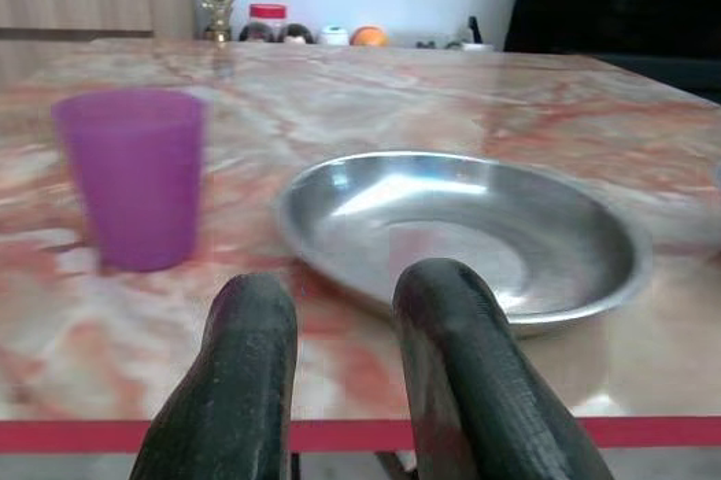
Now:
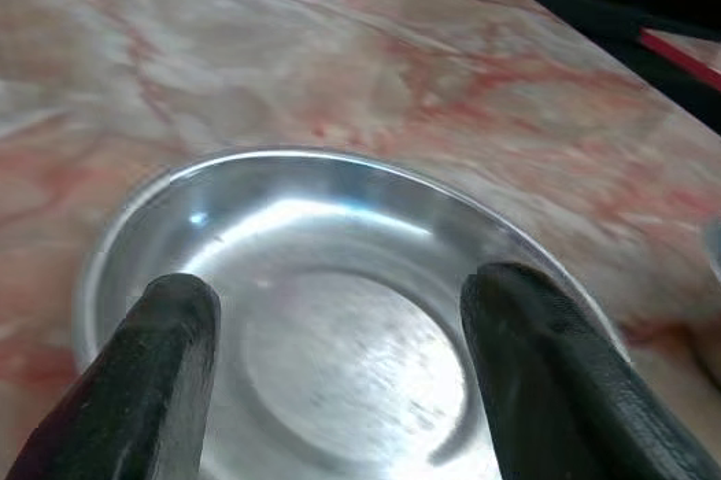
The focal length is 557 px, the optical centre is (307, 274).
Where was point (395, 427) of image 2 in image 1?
hidden
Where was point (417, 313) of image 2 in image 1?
[488, 237]
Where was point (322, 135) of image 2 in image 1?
hidden
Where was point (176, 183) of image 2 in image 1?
[321, 166]
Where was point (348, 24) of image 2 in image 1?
[435, 97]
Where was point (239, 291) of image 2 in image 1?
[365, 227]
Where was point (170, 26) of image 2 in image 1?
[302, 112]
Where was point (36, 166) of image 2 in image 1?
[232, 183]
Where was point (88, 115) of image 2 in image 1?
[258, 159]
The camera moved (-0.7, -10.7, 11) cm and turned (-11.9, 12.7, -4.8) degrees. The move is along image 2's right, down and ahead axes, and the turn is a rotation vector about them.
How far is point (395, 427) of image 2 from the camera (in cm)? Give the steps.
Match in image 1: hidden, so can't triangulate
Estimated depth ~ 19.6 cm
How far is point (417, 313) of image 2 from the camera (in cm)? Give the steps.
Match in image 1: (488, 237)
Lens distortion: small
Without the rotation = (488, 237) rotated by (11.9, -12.7, 4.8) degrees = (369, 132)
Disparity in y = 132 - 313 = -181 px
Pixels from centre = 132 - 274 = -142 px
Depth = (focal length * move down - pixels from centre * move ahead) / disparity = (557 * (-10.7) - (-142) * 11) / (-181) = (-5959.9 - (-1562)) / (-181) = -4397.9 / (-181) = 24.3 cm
